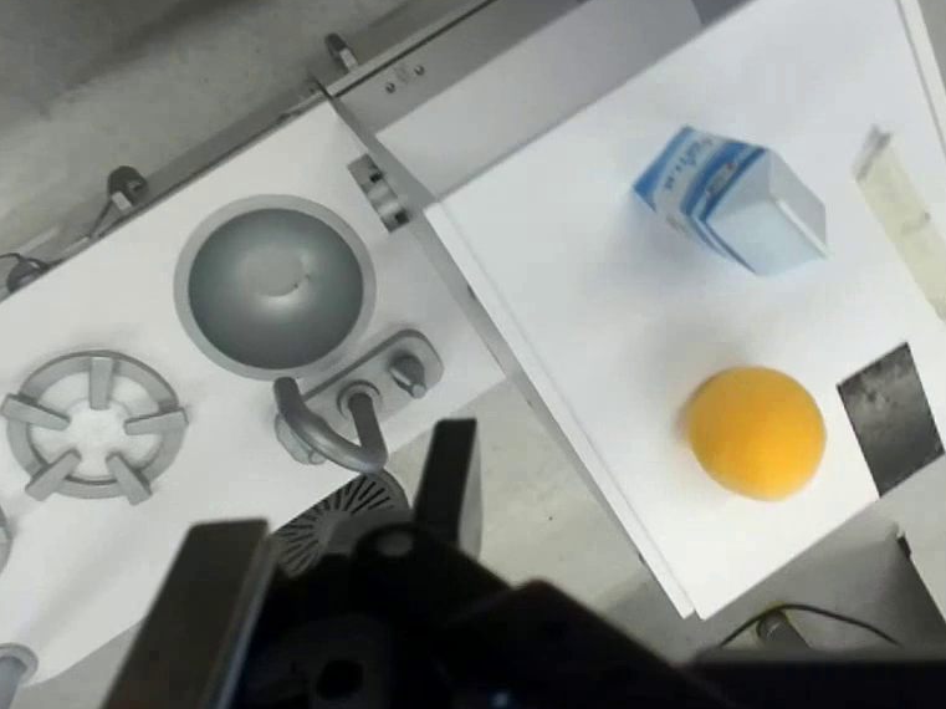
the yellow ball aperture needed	6.7cm
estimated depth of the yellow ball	44.2cm
